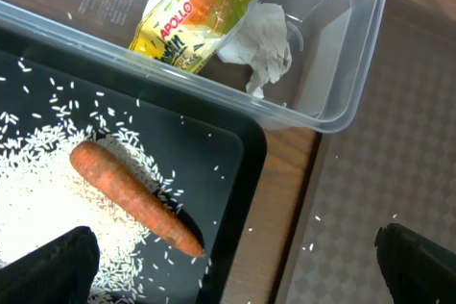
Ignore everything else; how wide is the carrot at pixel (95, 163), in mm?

21mm

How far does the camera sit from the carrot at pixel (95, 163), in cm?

22.6cm

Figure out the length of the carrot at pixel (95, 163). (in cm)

12.9cm

